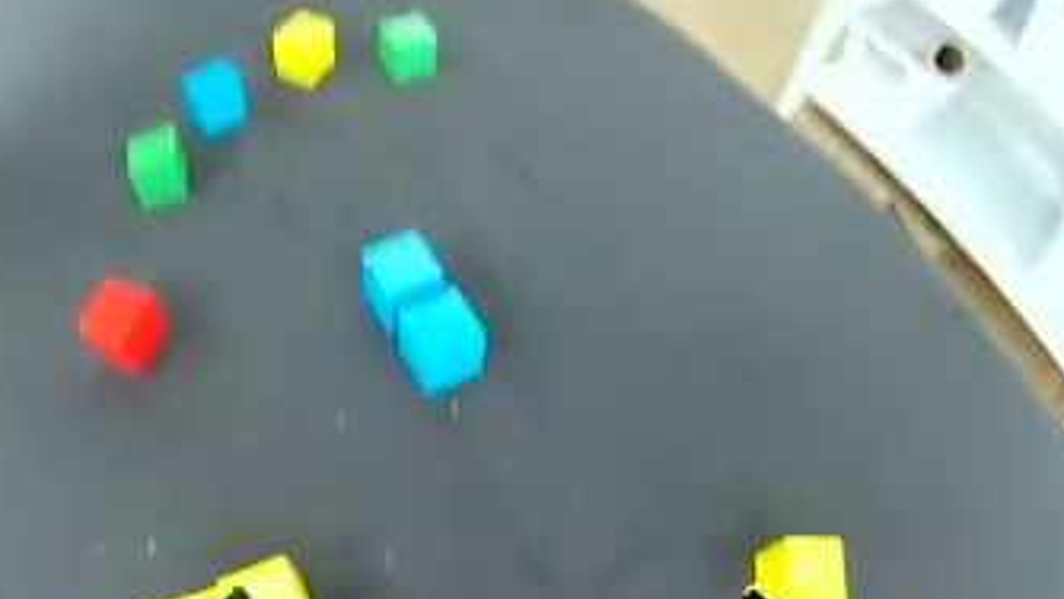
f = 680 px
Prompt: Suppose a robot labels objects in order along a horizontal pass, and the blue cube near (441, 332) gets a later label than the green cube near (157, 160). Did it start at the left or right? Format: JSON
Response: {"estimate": "left"}

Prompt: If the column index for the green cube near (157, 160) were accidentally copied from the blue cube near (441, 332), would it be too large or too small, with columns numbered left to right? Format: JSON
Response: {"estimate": "too large"}

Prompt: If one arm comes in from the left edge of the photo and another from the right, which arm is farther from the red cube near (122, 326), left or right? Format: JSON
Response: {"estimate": "right"}

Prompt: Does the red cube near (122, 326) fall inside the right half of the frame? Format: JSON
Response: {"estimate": "no"}

